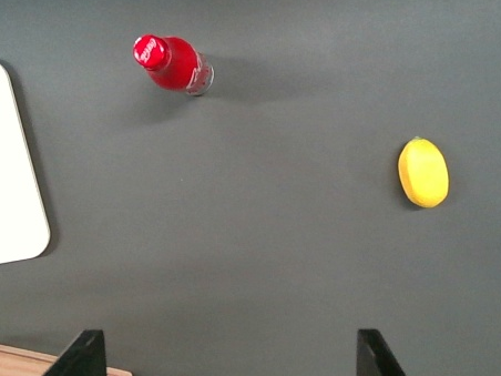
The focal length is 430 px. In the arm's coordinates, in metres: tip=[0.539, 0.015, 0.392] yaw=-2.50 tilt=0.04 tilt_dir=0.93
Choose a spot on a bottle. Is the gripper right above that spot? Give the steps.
Bottle: at (171, 61)
Spot straight below the gripper: (258, 189)
Error right in the picture ≈ -0.072 m
Error up in the picture ≈ 0.137 m
Picture right, in the arm's axes = (cos(yaw), sin(yaw)) = (cos(-2.50), sin(-2.50)) = (-0.801, -0.598)
Picture up, in the arm's axes = (-sin(yaw), cos(yaw)) = (0.598, -0.801)
Move = error right × picture right + error up × picture up = -0.072 × (-0.801, -0.598) + 0.137 × (0.598, -0.801) = (0.140, -0.067) m
New position = tip + move = (0.539, 0.015) + (0.140, -0.067) = (0.679, -0.052) m
Distance to move = √(0.140² + (-0.067)²) = 0.155 m
Lined up (within 0.02 m)? 0.155 ≥ 0.02, so no
